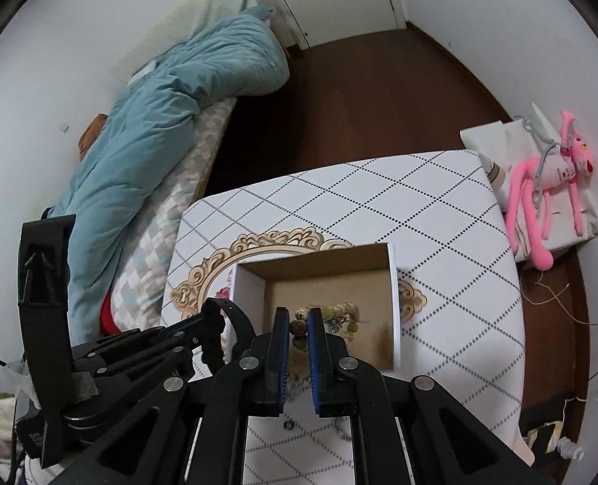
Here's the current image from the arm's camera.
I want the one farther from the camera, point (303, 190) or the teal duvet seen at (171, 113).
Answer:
teal duvet seen at (171, 113)
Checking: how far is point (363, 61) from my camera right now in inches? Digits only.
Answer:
49.0
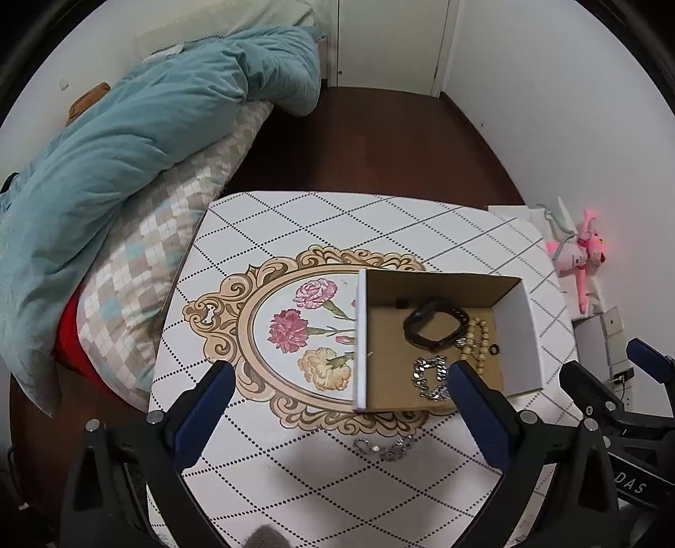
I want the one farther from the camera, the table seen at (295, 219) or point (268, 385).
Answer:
table seen at (295, 219)
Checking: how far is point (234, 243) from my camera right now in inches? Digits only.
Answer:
12.7
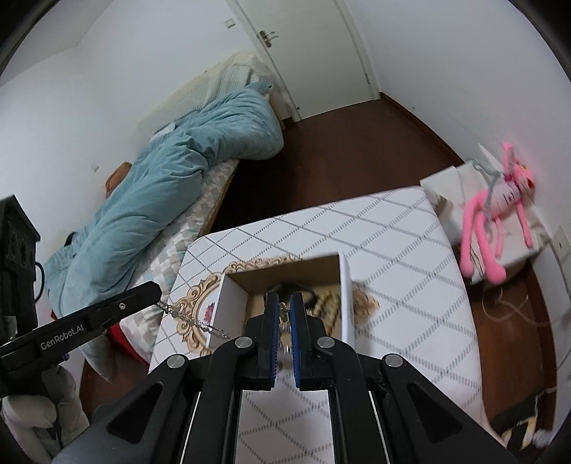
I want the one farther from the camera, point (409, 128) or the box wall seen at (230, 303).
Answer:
point (409, 128)
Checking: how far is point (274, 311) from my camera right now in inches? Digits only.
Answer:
4.0
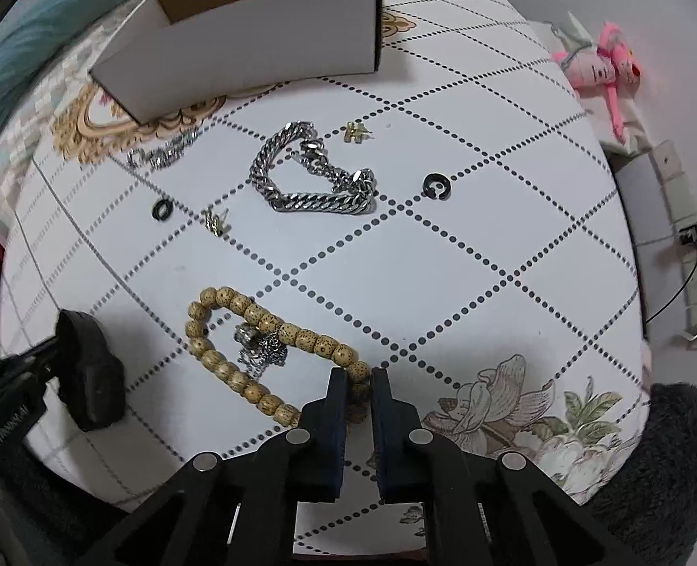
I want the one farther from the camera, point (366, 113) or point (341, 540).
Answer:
point (366, 113)
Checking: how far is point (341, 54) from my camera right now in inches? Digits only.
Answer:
5.6
